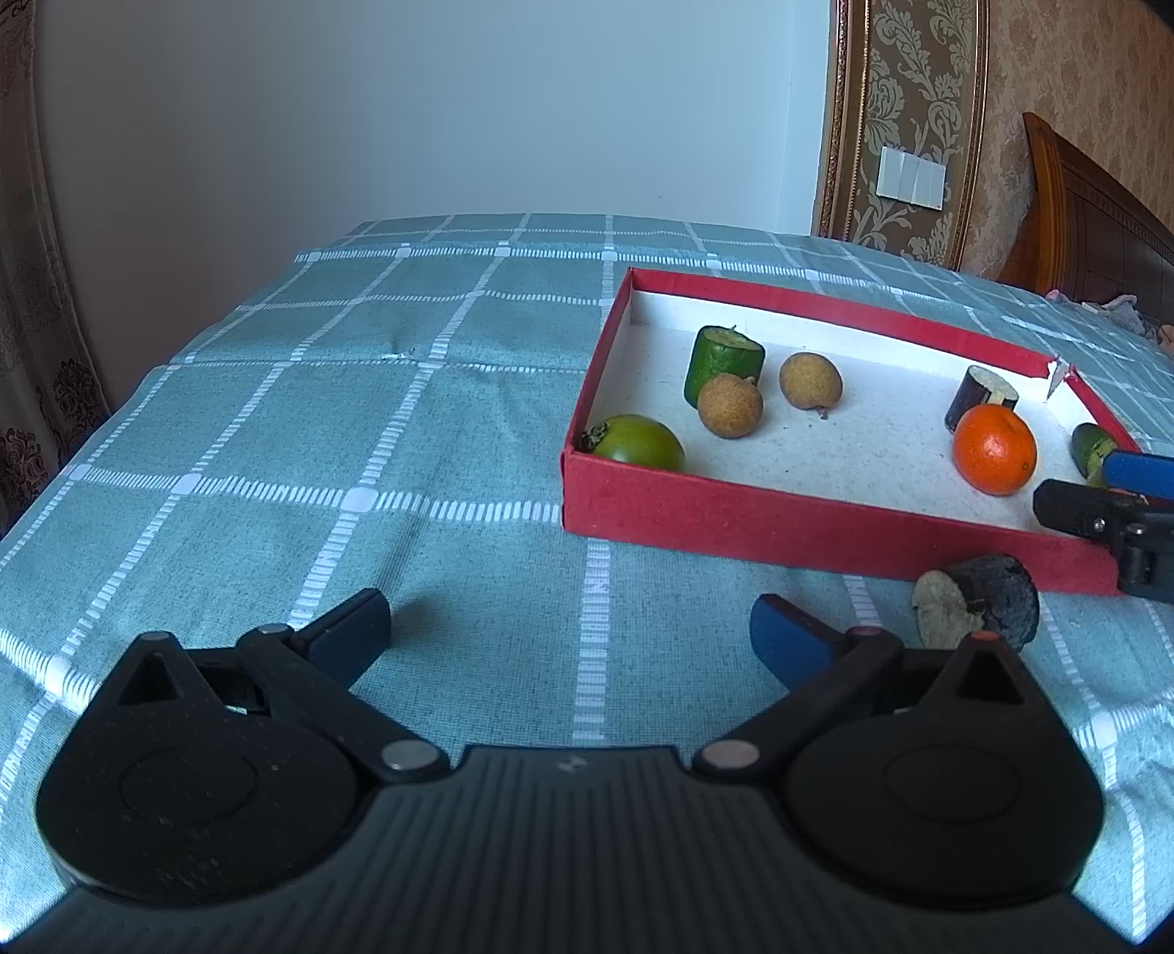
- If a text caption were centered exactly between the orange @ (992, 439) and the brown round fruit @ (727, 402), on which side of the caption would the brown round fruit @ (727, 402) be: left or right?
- Left
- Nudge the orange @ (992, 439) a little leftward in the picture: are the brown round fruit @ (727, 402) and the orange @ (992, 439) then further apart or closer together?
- Closer together
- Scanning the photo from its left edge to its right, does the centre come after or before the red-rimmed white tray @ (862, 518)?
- Before
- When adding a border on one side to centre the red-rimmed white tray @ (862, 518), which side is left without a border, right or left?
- Left
